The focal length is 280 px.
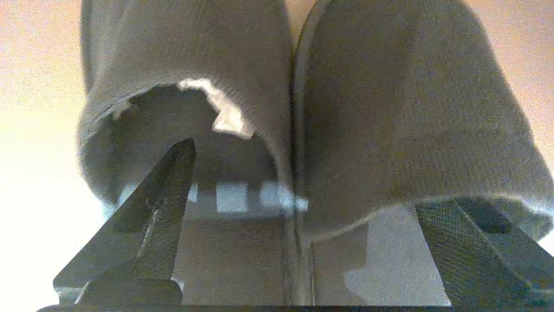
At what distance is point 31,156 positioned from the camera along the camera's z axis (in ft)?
0.439

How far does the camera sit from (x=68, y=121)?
138mm

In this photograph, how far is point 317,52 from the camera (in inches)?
4.69

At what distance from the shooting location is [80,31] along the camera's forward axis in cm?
14.2

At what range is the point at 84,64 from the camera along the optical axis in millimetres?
140

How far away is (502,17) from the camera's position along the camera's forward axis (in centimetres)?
16.7

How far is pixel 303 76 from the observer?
121mm
